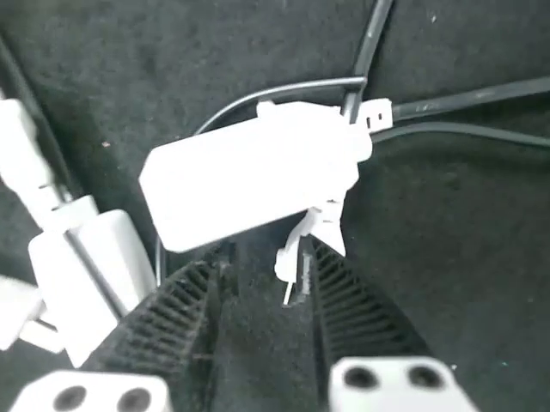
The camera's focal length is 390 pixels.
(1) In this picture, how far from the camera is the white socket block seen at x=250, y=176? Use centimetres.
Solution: Depth: 9.9 centimetres.
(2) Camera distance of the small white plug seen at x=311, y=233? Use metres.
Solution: 0.125 metres from the camera.
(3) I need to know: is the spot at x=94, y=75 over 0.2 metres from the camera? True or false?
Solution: false
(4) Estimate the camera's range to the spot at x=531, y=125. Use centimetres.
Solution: It's 12.4 centimetres away.
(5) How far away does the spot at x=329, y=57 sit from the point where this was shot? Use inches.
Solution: 4.7 inches.
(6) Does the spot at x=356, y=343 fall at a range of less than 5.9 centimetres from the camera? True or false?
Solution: false
